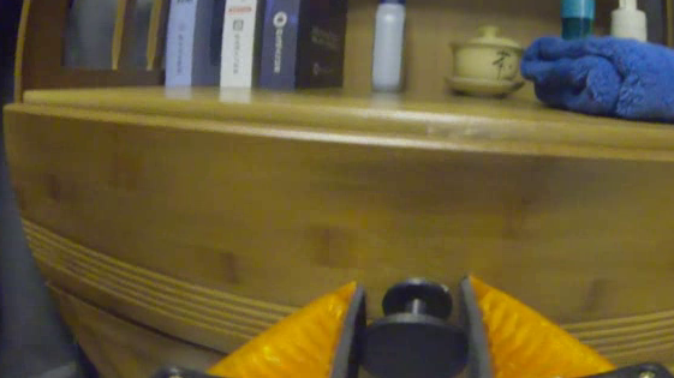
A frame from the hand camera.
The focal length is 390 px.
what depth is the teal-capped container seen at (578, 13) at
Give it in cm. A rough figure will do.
31 centimeters.
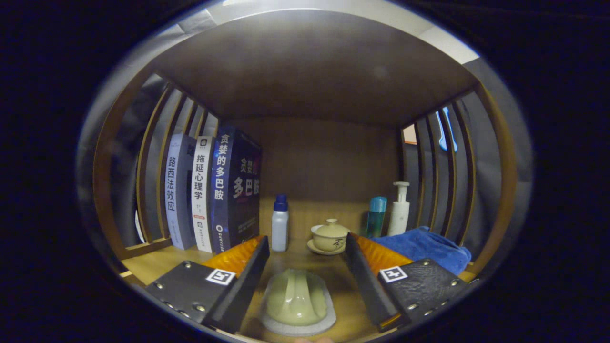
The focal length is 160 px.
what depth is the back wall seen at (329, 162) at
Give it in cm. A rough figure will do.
39 centimeters.
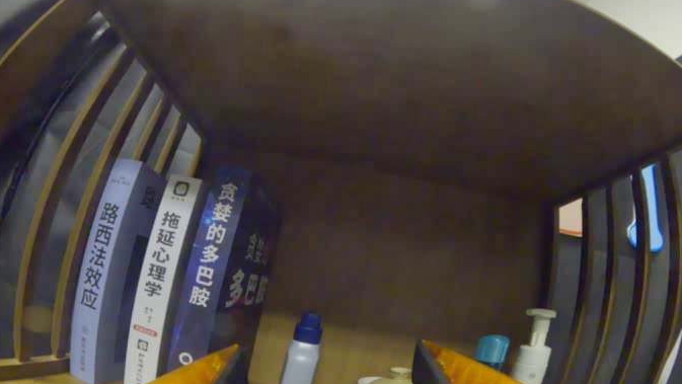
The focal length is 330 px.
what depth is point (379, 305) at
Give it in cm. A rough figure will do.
39 centimeters.
